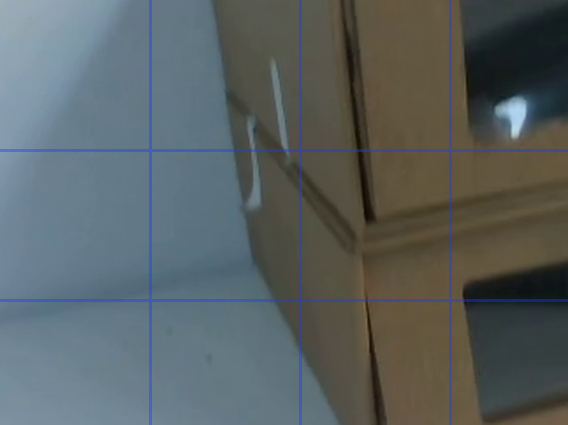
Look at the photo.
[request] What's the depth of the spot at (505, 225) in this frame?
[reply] 44.5 centimeters.
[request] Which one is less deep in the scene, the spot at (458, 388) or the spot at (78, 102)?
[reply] The spot at (458, 388).
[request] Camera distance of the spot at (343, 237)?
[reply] 45.1 centimeters.
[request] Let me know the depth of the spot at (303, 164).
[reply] 51.5 centimeters.
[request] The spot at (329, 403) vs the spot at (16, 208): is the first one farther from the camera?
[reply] Nope.
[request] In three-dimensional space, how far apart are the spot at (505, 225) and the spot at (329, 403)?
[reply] 16.3 centimeters.
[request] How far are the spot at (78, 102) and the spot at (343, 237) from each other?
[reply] 31.6 centimeters.
